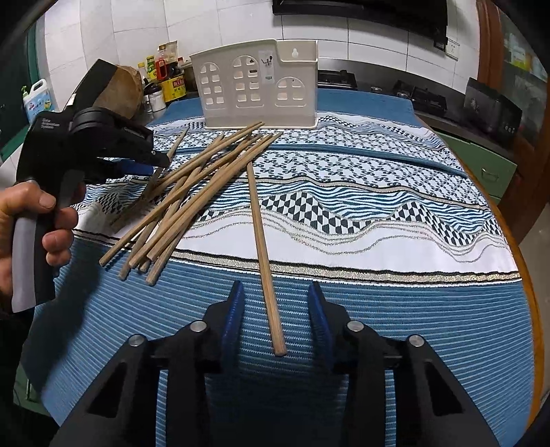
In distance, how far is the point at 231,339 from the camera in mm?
80

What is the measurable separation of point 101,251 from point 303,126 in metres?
0.312

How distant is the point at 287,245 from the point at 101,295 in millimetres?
169

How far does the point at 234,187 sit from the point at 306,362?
0.168 metres

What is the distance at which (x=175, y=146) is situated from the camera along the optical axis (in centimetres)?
27.7

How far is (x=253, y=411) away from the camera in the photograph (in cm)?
8.4

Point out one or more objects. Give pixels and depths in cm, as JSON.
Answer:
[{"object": "blue patterned cloth", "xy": [378, 213], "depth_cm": 16.8}, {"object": "white plastic utensil holder", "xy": [258, 92], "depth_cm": 25.6}]

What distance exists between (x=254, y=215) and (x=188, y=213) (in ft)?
0.186

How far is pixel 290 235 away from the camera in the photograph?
16.1 centimetres

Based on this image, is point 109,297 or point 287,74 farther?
point 287,74

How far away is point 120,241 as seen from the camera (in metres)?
0.157

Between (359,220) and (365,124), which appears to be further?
(365,124)

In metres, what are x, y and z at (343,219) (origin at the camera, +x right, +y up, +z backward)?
(0.057, 0.012, -0.168)

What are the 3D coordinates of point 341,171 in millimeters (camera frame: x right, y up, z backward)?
(71, 66, -209)

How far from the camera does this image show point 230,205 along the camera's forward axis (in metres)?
0.188

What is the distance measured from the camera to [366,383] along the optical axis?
0.048m

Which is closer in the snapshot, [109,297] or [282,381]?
[282,381]

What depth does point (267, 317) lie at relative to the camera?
0.399 ft
